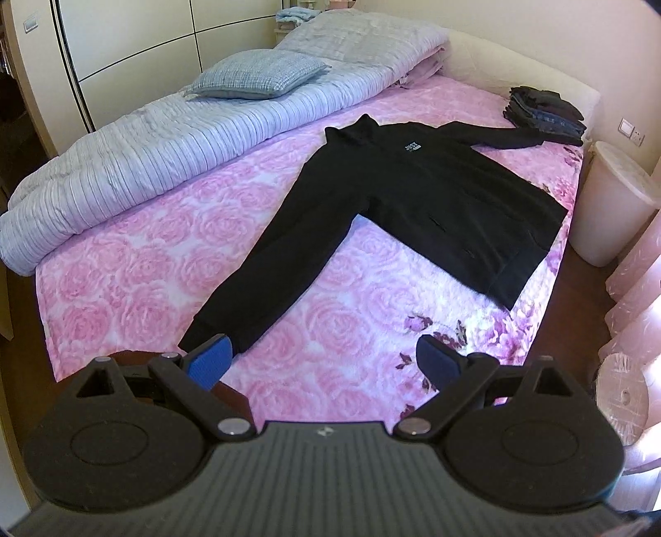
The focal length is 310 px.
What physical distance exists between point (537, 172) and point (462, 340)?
73.6cm

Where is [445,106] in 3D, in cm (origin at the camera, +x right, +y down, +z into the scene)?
(49.1, -71.2, 112.0)

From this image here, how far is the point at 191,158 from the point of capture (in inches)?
28.11

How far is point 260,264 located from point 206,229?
0.178 meters

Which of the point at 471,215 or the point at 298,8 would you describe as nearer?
the point at 471,215

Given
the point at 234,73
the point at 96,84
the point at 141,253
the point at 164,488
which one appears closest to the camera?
the point at 164,488

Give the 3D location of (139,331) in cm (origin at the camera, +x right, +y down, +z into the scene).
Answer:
(-35.2, 10.8, 48.9)

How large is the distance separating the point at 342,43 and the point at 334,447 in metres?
1.561

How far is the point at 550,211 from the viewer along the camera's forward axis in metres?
0.673

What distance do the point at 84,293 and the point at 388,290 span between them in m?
0.644

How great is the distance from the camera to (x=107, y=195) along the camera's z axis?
23.75 inches

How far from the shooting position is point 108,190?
1.978 feet

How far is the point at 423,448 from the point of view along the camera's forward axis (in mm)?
56

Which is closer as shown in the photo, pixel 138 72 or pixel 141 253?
pixel 141 253

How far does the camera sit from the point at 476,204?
0.685 meters

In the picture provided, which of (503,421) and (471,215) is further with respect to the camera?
(471,215)

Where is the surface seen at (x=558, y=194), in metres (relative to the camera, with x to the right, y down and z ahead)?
(0.711, -0.246, 0.750)

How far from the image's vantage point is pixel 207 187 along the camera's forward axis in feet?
2.400

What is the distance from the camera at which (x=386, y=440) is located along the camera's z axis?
6.0 centimetres

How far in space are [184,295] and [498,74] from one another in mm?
1676

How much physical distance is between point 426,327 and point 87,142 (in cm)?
121.7

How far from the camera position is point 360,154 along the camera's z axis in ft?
2.707

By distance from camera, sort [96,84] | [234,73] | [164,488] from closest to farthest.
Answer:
1. [164,488]
2. [234,73]
3. [96,84]
